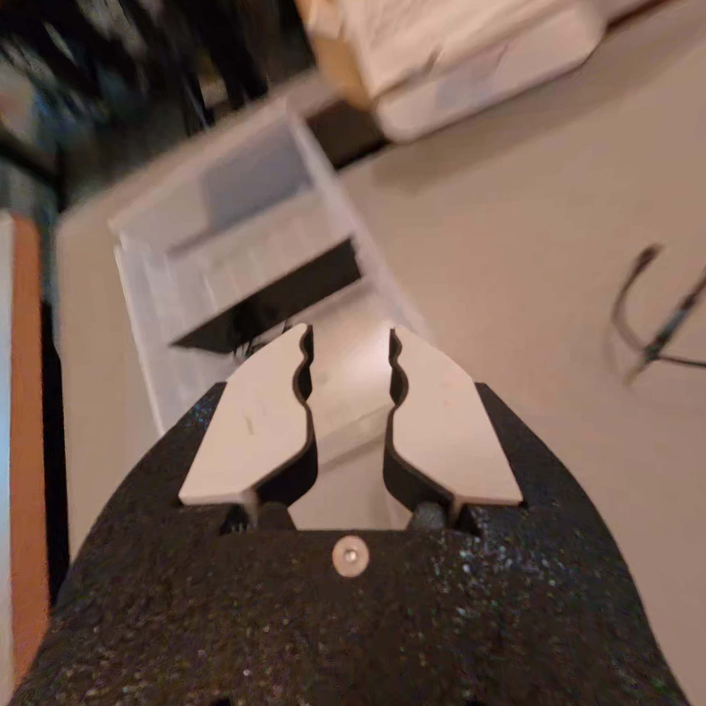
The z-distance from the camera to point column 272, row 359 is 10.2 cm.
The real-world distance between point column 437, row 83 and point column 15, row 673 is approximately 76.2 cm.
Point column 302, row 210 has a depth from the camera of 36.2 cm.
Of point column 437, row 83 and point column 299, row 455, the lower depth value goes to point column 299, row 455.
